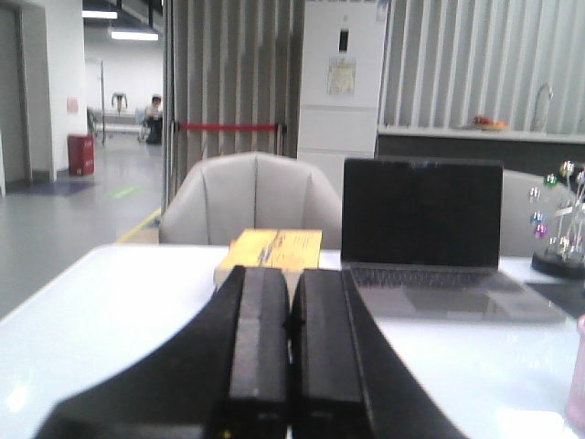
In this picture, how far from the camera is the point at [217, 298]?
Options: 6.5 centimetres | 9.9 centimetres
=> 9.9 centimetres
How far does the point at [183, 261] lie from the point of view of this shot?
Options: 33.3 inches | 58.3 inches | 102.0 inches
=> 33.3 inches
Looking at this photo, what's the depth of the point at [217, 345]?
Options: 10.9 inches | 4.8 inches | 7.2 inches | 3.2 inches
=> 3.2 inches
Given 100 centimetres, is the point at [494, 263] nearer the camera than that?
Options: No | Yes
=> Yes
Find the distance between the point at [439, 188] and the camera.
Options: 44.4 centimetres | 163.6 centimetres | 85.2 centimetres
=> 85.2 centimetres
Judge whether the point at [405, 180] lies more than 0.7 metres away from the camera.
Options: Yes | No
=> Yes
